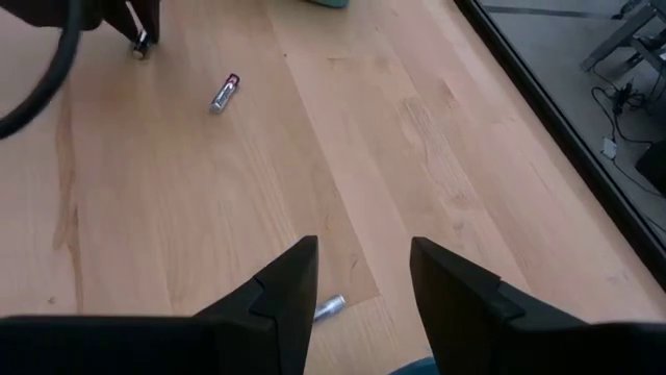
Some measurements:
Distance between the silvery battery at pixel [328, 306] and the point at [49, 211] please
approx. 19.7 centimeters
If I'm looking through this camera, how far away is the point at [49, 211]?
approx. 22.0 centimeters
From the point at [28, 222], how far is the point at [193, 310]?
approx. 12.0 centimeters
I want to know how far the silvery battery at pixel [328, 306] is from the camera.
approx. 23.9 centimeters
